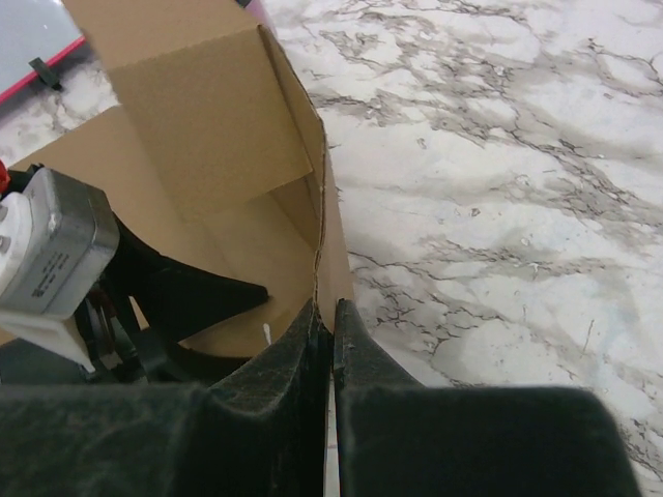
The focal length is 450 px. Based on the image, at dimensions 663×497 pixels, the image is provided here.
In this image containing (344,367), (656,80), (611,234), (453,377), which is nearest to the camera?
(344,367)

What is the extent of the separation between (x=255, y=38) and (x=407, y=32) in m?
0.325

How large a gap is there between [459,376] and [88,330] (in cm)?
20.2

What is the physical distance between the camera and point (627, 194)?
0.996 feet

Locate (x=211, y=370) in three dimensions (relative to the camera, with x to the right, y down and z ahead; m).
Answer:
(-0.056, 0.057, 0.212)

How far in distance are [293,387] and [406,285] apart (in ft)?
0.785

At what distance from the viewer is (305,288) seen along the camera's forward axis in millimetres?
321

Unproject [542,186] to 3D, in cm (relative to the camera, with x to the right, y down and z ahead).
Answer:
(15.4, -4.5, 32.1)

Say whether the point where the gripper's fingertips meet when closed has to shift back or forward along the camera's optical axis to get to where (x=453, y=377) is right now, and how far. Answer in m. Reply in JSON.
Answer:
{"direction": "forward", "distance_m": 0.122}

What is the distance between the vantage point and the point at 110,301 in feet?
0.698

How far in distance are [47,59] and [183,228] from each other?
12.15 inches

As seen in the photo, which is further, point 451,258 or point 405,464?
point 451,258

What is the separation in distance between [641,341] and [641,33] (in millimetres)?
279

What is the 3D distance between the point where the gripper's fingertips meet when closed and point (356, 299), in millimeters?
164

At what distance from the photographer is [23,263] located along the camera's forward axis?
0.489ft

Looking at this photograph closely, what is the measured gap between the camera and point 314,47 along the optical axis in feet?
1.510

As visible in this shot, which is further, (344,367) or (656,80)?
(656,80)

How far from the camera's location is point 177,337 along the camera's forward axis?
0.290 m

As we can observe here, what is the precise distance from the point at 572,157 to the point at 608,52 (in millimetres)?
122

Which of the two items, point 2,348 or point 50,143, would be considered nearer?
point 2,348

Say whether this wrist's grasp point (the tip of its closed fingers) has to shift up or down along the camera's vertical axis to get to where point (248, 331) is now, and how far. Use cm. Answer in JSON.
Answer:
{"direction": "down", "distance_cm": 3.8}

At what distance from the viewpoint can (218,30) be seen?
6.45 inches

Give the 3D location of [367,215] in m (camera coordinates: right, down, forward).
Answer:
(0.028, -0.025, 0.344)

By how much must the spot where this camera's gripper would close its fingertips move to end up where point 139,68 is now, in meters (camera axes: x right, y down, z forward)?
(-0.067, -0.081, 0.007)

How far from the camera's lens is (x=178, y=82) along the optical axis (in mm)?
160

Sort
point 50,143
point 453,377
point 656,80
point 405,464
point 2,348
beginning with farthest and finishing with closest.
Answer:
point 50,143, point 656,80, point 453,377, point 2,348, point 405,464

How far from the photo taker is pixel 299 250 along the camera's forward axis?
0.338 metres
